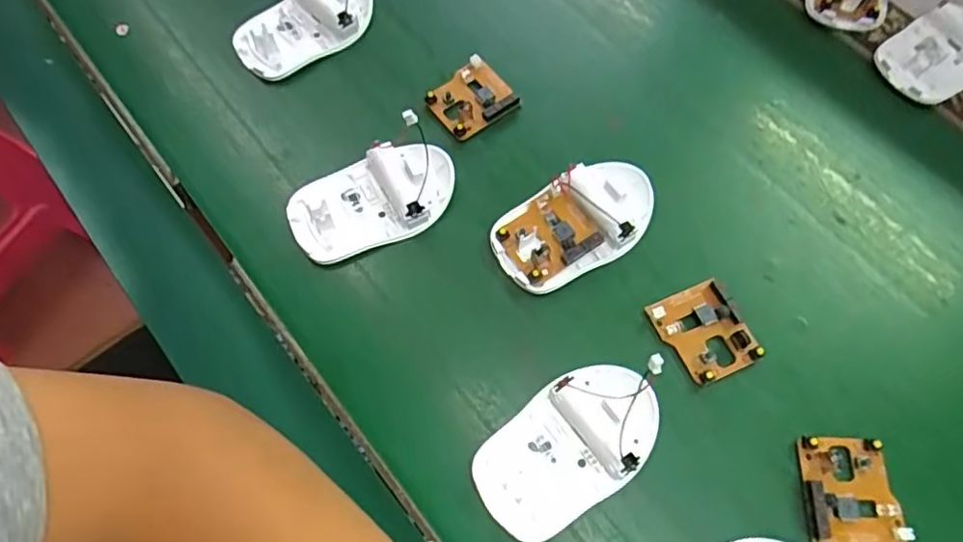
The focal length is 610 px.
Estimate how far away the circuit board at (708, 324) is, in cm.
32.7
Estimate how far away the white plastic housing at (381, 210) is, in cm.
35.5
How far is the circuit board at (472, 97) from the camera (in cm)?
38.7
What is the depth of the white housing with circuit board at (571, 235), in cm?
34.9
